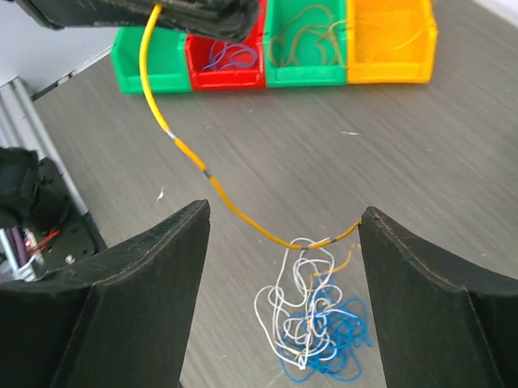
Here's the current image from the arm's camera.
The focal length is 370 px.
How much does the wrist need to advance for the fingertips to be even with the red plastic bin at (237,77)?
Approx. 38.0 cm
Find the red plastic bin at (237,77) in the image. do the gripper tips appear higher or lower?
Lower
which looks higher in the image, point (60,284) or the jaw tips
The jaw tips
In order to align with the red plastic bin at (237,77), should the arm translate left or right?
Left
